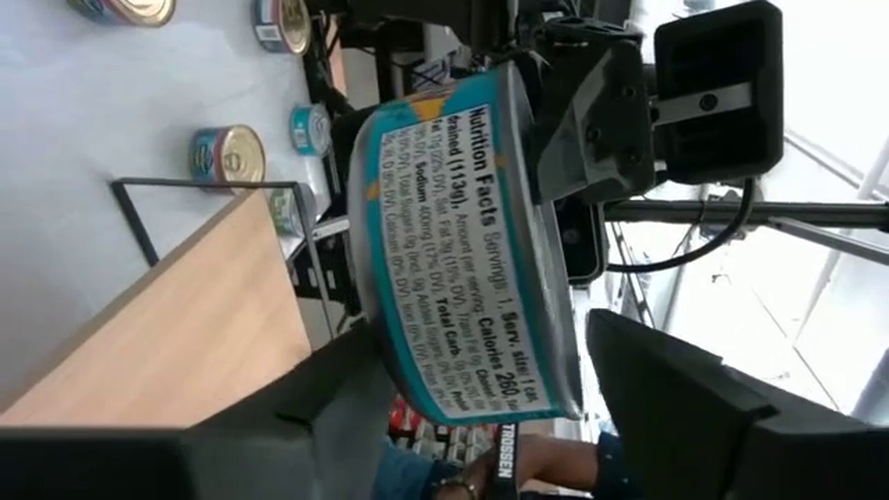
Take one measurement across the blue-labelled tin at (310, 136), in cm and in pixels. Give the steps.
Actual size ~ 7.8 cm
Endpoints: (310, 106), (310, 154)
Size in the image = 154 - 106 = 48 px
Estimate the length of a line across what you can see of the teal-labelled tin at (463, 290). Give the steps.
Actual size ~ 7.6 cm
Endpoints: (427, 93), (488, 421)
Size in the image = sqrt((488 - 427)**2 + (421 - 93)**2) = 334 px
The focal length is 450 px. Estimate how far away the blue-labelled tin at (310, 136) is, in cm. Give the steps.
Depth = focal length * actual size / size in the image = 450 * 7.8 / 48 = 73.1 cm
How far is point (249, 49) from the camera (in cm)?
60.1
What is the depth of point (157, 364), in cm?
27.9
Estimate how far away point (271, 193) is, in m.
0.667
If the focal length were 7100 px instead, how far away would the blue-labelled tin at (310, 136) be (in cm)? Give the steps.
Depth = focal length * actual size / size in the image = 7100 * 7.8 / 48 = 1153.8 cm
